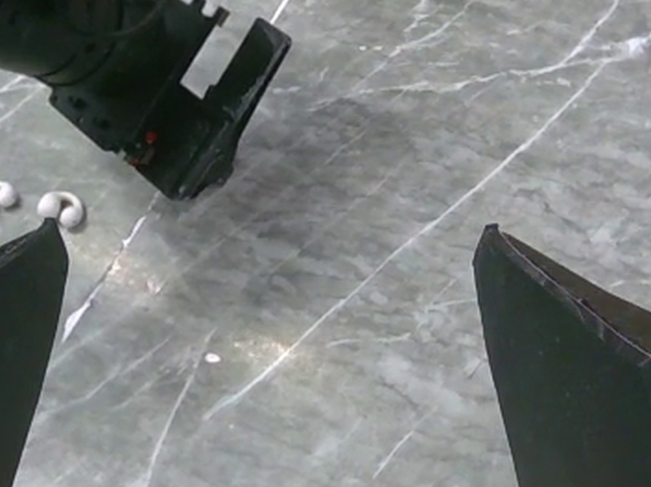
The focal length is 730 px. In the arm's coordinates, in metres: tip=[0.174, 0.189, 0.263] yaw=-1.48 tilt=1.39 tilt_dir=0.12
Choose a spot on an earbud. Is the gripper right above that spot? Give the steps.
Earbud: at (59, 205)
Going straight down, the gripper lands at: (354, 436)
Error right in the picture ~ -0.179 m
Error up in the picture ~ 0.137 m
Picture right, in the arm's axes = (cos(yaw), sin(yaw)) = (cos(-1.48), sin(-1.48)) = (0.091, -0.996)
Picture up, in the arm's axes = (-sin(yaw), cos(yaw)) = (0.996, 0.091)
Move = error right * picture right + error up * picture up = -0.179 * (0.091, -0.996) + 0.137 * (0.996, 0.091) = (0.120, 0.191) m
New position = tip + move = (0.174, 0.189) + (0.120, 0.191) = (0.294, 0.380) m
Length of the move = sqrt(0.120**2 + 0.191**2) = 0.226 m
Lined up (within 0.02 m)? 0.226 >= 0.02, so no
